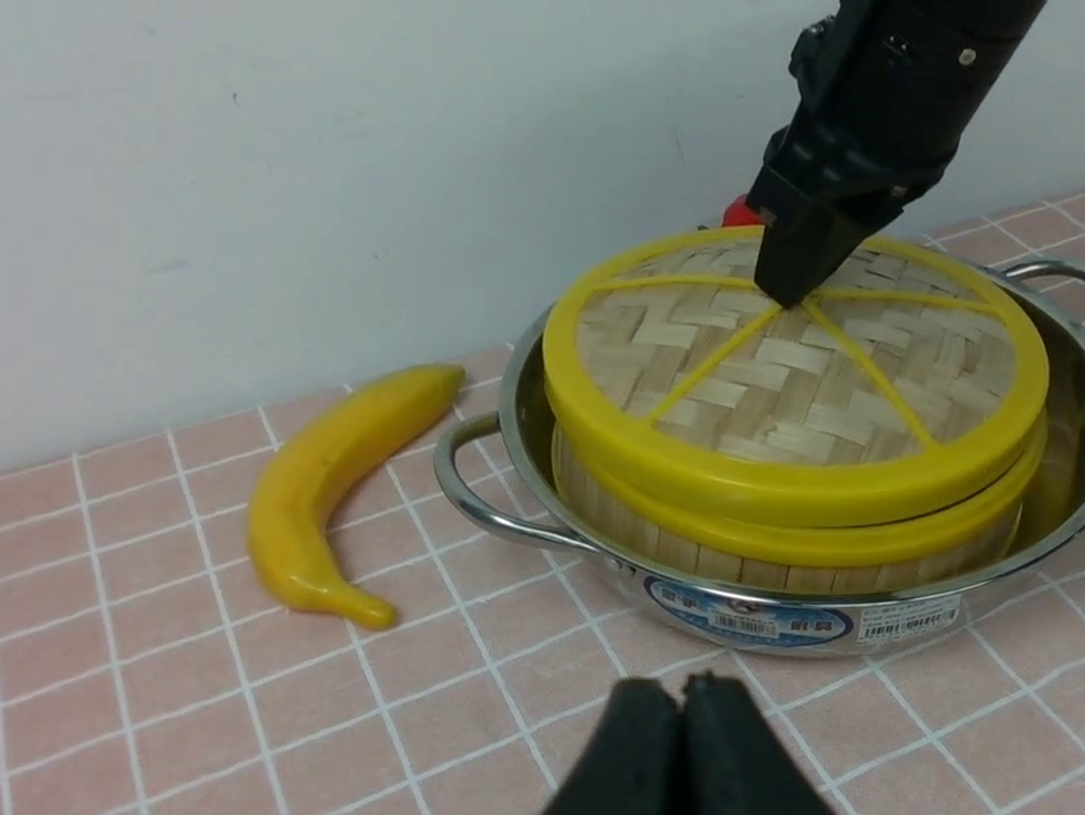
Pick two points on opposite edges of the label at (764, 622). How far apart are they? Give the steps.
Real size ≈ 7.3 cm
Endpoints: (655, 601), (841, 637)
Size in pixels = sqrt((841 - 655)^2 + (637 - 601)^2) = 189 px
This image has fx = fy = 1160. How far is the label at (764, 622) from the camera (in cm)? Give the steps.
Depth = focal length * real size / size in pixels = 1160 * 7.3 / 189 = 44.8 cm
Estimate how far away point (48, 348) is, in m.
0.57
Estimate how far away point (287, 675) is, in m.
0.49
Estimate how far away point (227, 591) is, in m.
0.53
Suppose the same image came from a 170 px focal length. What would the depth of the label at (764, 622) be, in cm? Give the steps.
Depth = focal length * real size / size in pixels = 170 * 7.3 / 189 = 6.6 cm
